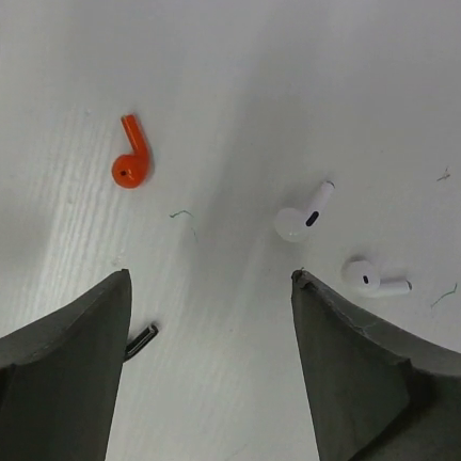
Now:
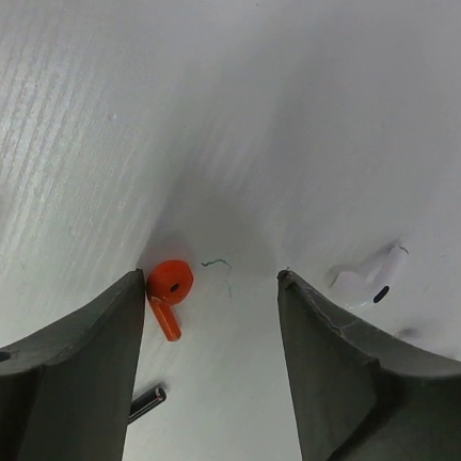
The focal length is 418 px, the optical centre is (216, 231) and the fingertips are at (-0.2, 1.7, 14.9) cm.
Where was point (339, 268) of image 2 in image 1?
[281, 205]
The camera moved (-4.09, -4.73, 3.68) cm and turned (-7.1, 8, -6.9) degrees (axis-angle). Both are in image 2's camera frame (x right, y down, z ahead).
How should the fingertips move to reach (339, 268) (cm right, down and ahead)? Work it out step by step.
In image 1: (281, 205)
Lens distortion: small
Without the rotation = (281, 205) rotated by (7.1, -8, 6.9) degrees = (228, 158)
Disparity in x = 228 - 339 = -111 px
Pixels from centre = 228 - 216 = 12 px
Depth = (focal length * move right - pixels from centre * move ahead) / disparity = (418 * (-4.09) - 12 * 3.68) / (-111) = (-1709.62 - 44.16) / (-111) = -1753.78 / (-111) = 15.8 cm
Right of the camera = (x - centre x) * depth / focal length = (339 - 216) * 15.8 / 418 = 4.6 cm
Down from the camera = (y - centre y) * depth / focal length = (268 - 231) * 15.8 / 418 = 1.4 cm
Offset = (right, down, depth) - fingertips = (4.6, 1.4, 15.8) - (-0.2, 1.7, 14.9) = (4.8, -0.3, 0.9) cm
Between the fingers? maybe
